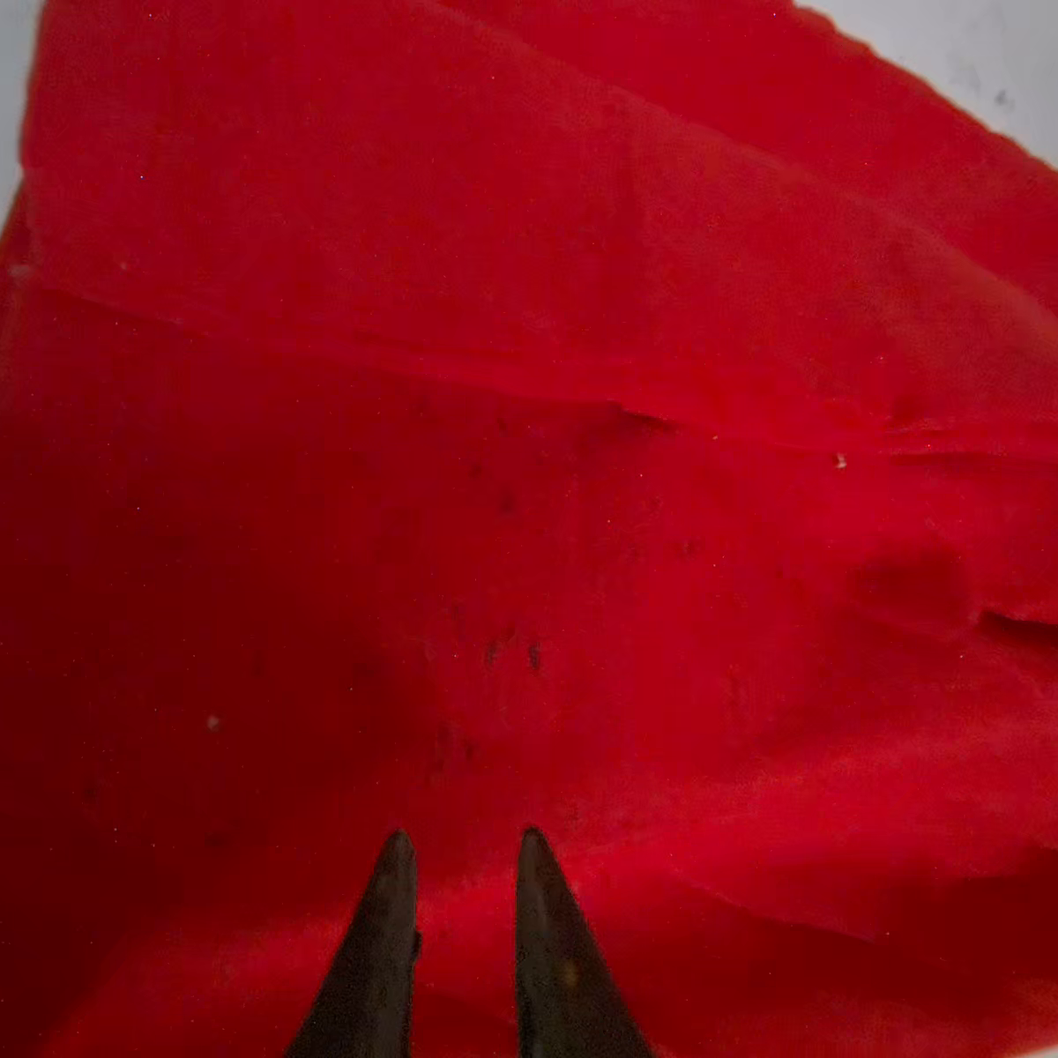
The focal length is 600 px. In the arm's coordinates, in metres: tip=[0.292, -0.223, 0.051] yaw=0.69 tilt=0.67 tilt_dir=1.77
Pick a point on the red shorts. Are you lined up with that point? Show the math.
Red shorts: pixel (534, 459)
Where the gripper would land if lowered vertically: (405, 798)
Gap right in the picture ≈ 0.030 m
Gap up in the picture ≈ 0.067 m
Picture right, in the arm's axes = (cos(yaw), sin(yaw)) = (cos(0.69), sin(0.69)) = (0.771, 0.637)
Picture up, in the arm's axes = (-sin(yaw), cos(yaw)) = (-0.637, 0.771)
Move = gap right * picture right + gap up * picture up = 0.030 * (0.771, 0.637) + 0.067 * (-0.637, 0.771) = (-0.020, 0.071) m
Target = tip + move = (0.292, -0.223) + (-0.020, 0.071) = (0.272, -0.152) m
Length of the move = sqrt((-0.020)^2 + 0.071^2) = 0.074 m
Lined up (within 0.02 m)? 0.074 >= 0.02, so no
